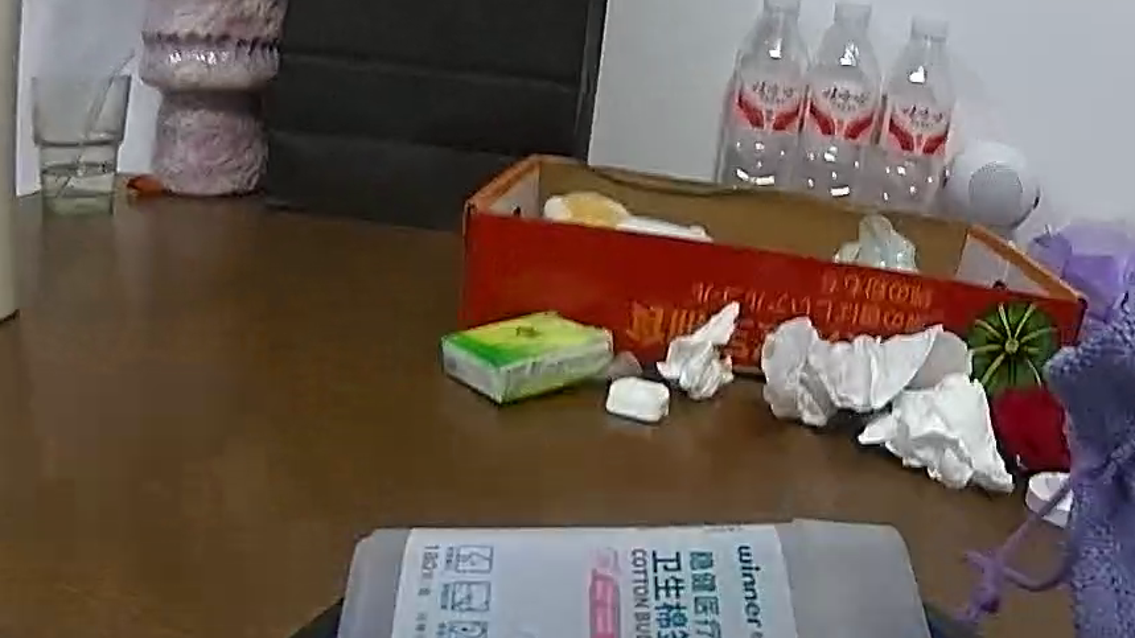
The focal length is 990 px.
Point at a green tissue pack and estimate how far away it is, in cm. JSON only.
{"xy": [526, 358], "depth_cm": 43.5}
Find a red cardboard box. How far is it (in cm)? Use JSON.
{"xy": [755, 279], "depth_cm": 48.5}
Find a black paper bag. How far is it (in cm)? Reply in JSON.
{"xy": [444, 15], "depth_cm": 71.8}
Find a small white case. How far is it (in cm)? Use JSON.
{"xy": [638, 400], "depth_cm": 43.9}
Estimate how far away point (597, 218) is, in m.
0.60
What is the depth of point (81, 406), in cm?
36.6
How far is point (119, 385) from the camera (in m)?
0.39
